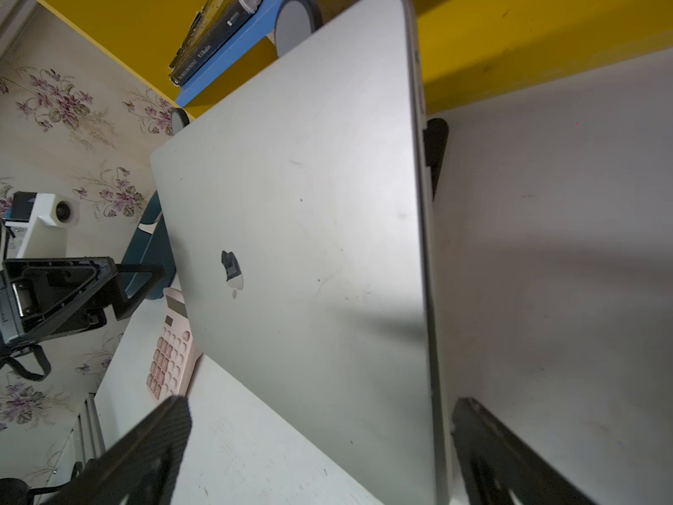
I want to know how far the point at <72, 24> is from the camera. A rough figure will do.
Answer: 306 millimetres
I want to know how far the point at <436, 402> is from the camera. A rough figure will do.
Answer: 119 millimetres
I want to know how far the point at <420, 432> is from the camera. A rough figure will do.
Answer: 125 millimetres
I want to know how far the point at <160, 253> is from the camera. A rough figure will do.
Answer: 508 millimetres
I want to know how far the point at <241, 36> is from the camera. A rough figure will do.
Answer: 256 millimetres
